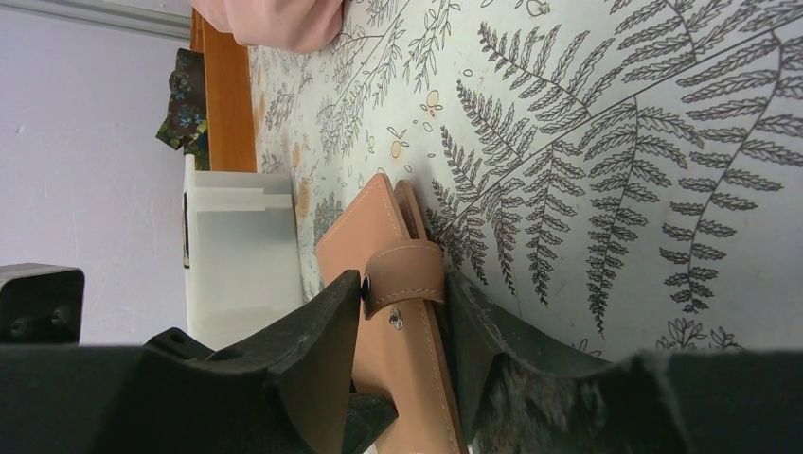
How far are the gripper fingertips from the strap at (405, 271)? 1.4 cm.
